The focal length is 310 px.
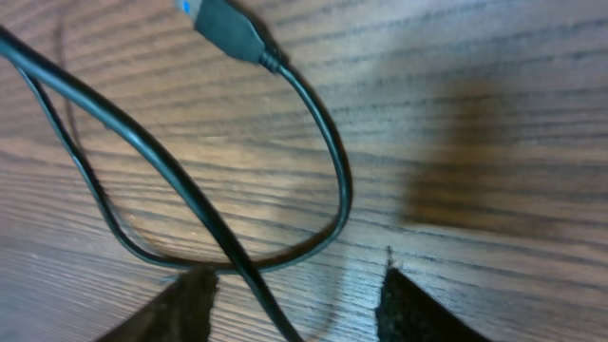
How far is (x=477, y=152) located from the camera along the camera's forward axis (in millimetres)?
99

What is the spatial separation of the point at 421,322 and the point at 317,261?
0.067 meters

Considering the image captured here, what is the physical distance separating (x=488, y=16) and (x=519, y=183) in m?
0.052

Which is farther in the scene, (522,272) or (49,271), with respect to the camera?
(49,271)

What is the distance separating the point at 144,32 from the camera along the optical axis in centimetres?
13.5

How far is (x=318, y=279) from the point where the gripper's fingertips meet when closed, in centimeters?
4.2

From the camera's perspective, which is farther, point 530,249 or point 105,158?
point 105,158

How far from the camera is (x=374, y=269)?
0.404 feet

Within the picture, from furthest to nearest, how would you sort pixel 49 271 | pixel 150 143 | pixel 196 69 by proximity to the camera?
1. pixel 49 271
2. pixel 196 69
3. pixel 150 143

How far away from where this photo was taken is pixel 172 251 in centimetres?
16.3

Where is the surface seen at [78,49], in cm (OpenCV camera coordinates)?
(-11.1, -6.0, 15.2)

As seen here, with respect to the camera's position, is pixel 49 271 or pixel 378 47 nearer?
pixel 378 47

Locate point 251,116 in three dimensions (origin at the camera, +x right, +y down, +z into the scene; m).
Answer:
(-0.020, -0.022, 0.126)

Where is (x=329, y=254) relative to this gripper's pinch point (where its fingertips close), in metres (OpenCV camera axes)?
(0.012, 0.000, 0.034)

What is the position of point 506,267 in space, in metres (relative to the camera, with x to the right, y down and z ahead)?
(0.071, 0.034, 0.105)

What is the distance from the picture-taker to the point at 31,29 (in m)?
0.160

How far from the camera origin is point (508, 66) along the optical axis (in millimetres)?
91

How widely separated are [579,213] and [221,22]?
0.432 ft

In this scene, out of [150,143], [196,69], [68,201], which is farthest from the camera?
[68,201]

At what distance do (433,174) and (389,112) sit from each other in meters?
0.026

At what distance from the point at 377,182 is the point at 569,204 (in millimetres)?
58

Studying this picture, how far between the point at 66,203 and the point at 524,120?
0.768ft

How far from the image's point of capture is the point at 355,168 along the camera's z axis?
0.116m

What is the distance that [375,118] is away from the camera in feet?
0.356

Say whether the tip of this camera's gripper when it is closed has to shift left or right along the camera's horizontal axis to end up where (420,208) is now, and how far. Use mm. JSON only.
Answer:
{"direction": "right", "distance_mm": 43}

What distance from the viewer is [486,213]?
0.103 metres

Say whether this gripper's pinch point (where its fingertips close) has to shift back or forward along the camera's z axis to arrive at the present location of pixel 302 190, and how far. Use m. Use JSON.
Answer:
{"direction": "forward", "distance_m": 0.031}
